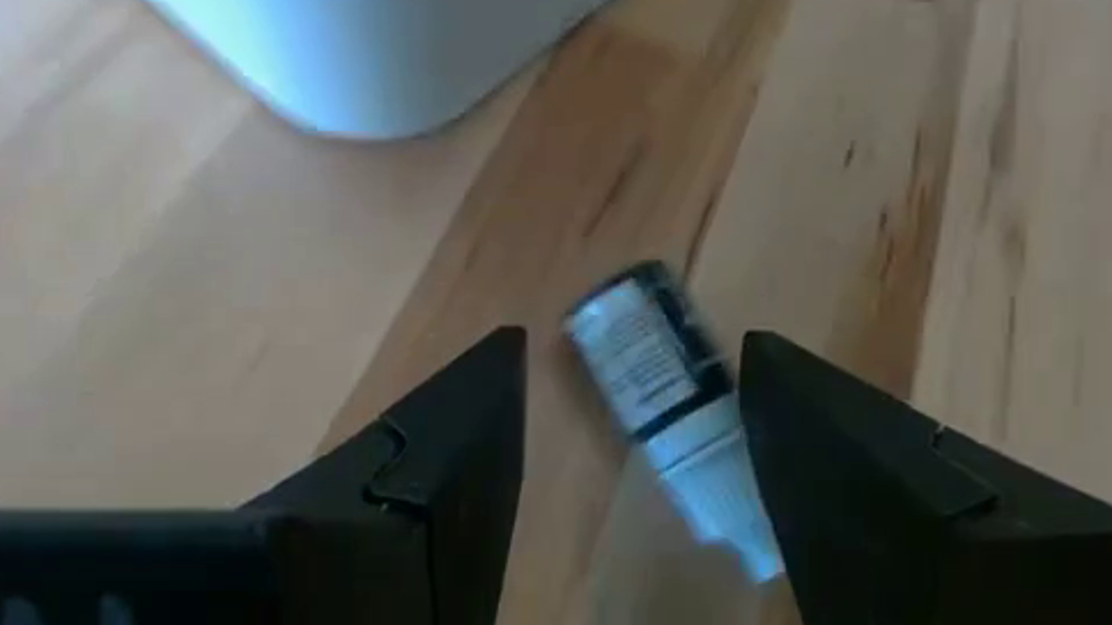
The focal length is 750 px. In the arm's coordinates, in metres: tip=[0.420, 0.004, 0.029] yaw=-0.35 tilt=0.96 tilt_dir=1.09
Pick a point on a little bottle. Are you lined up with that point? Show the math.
Little bottle: pixel (649, 391)
Going straight down, the gripper lands at: (642, 380)
Error right in the image ≈ 0.002 m
Error up in the image ≈ -0.002 m
Image right, in the arm's axes = (cos(yaw), sin(yaw)) = (cos(-0.35), sin(-0.35)) = (0.939, -0.343)
Image up, in the arm's axes = (-sin(yaw), cos(yaw)) = (0.343, 0.939)
Move = error right × image right + error up × image up = 0.002 × (0.939, -0.343) + (-0.002) × (0.343, 0.939) = (0.001, -0.003) m
New position = tip + move = (0.420, 0.004) + (0.001, -0.003) = (0.421, 0.001) m
Length of the move = √(0.001² + (-0.003)²) = 0.003 m
Lined up (within 0.02 m)? 0.003 < 0.02, so yes
